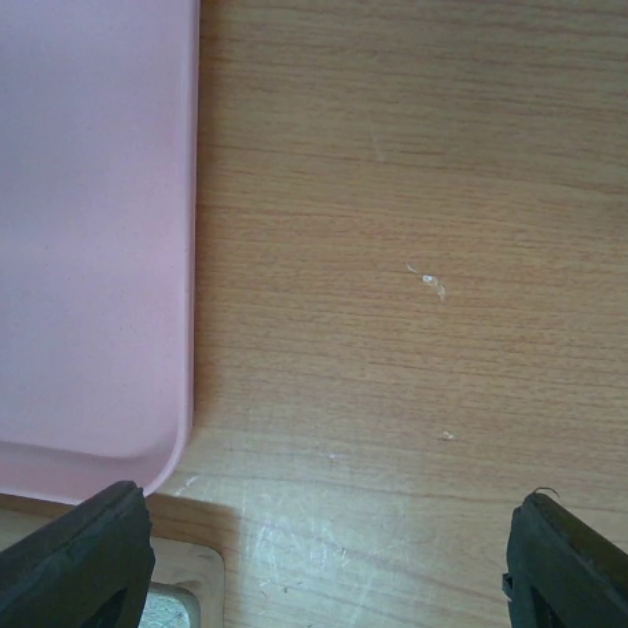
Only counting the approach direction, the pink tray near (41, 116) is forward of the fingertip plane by 0.099 meters.
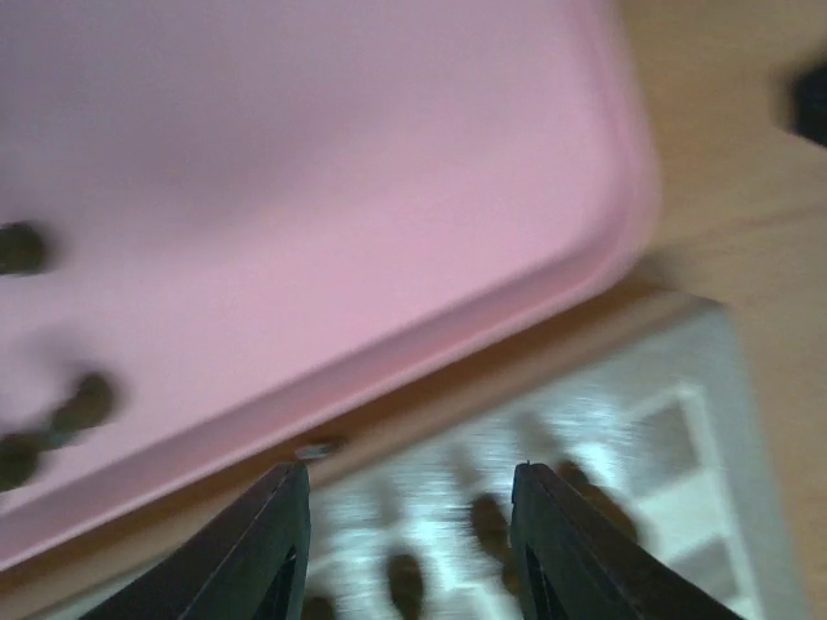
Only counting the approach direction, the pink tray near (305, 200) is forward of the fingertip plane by 0.082 meters.
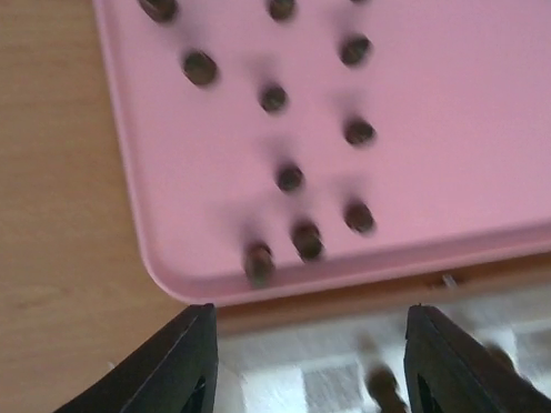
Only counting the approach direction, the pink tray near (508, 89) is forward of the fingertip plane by 0.180 meters.
